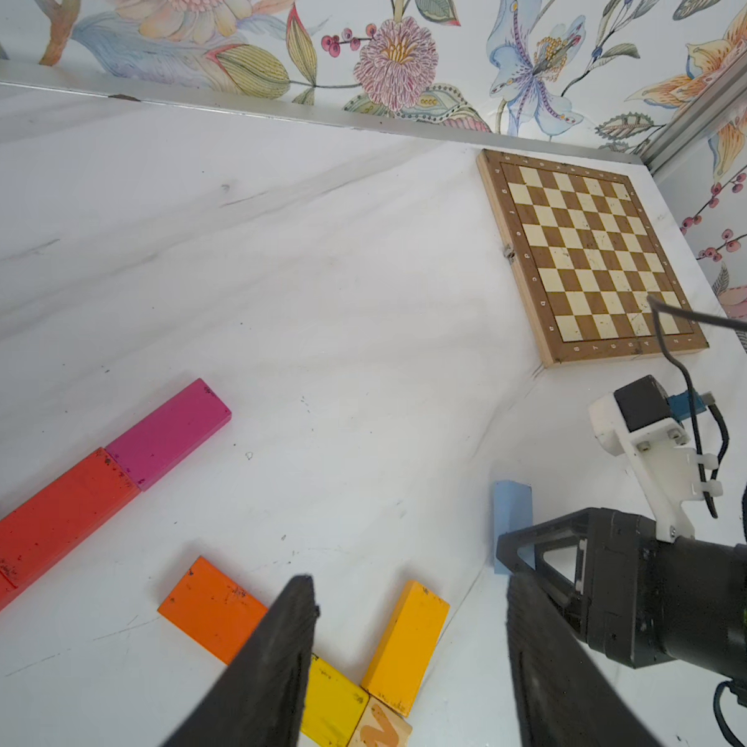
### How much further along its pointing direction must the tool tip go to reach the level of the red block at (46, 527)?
About 3.4 inches

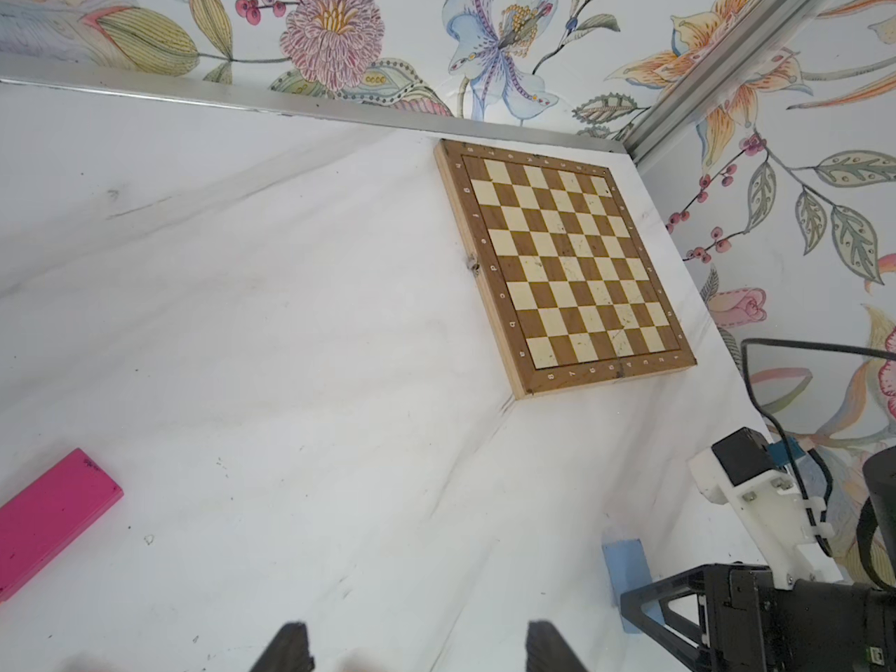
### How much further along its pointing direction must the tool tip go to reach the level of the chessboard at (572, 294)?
About 14.4 inches

